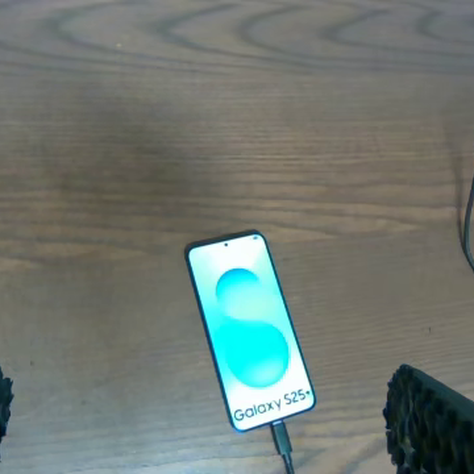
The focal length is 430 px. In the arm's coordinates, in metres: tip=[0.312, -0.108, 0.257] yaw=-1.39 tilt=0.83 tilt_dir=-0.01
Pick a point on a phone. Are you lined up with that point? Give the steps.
Phone: at (249, 331)
Where the gripper would land, going straight down: (132, 391)
Gap right in the image ~ 0.095 m
Gap up in the image ~ 0.051 m
Image right, in the arm's axes = (cos(yaw), sin(yaw)) = (cos(-1.39), sin(-1.39)) = (0.180, -0.984)
Image up, in the arm's axes = (-sin(yaw), cos(yaw)) = (0.984, 0.180)
Move = gap right * image right + gap up * image up = 0.095 * (0.180, -0.984) + 0.051 * (0.984, 0.180) = (0.067, -0.084) m
Goal = tip + move = (0.312, -0.108) + (0.067, -0.084) = (0.379, -0.192) m
Length of the move = sqrt(0.067**2 + (-0.084)**2) = 0.107 m
Lined up (within 0.02 m)? 0.107 >= 0.02, so no
